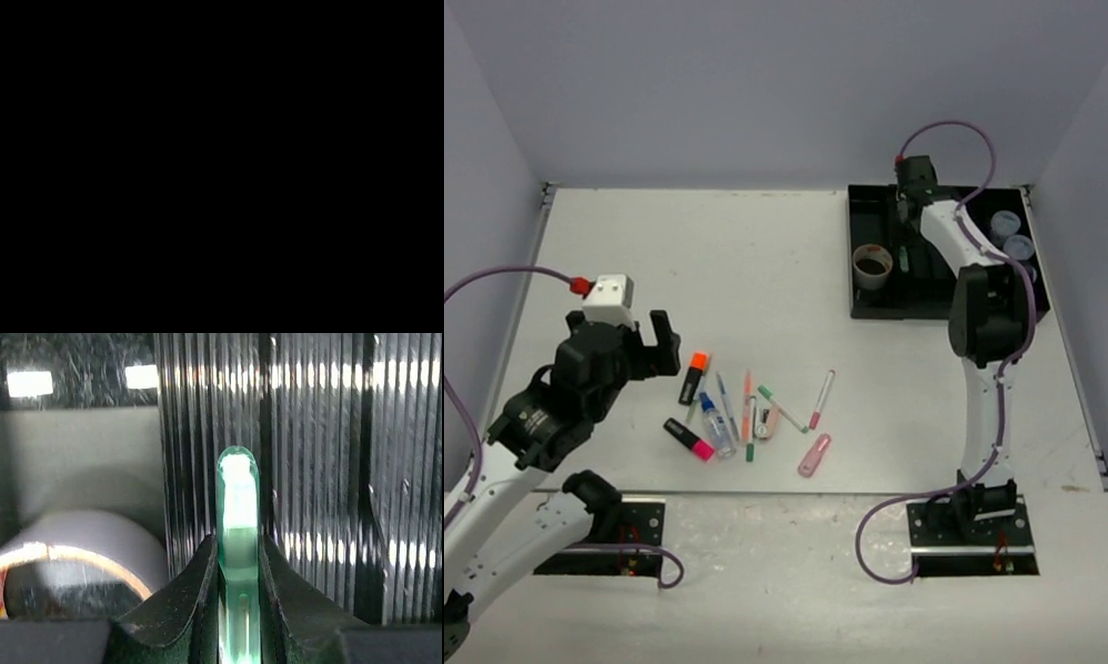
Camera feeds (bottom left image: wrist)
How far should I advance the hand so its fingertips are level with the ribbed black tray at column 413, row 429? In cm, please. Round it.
6

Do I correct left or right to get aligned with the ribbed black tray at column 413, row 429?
right

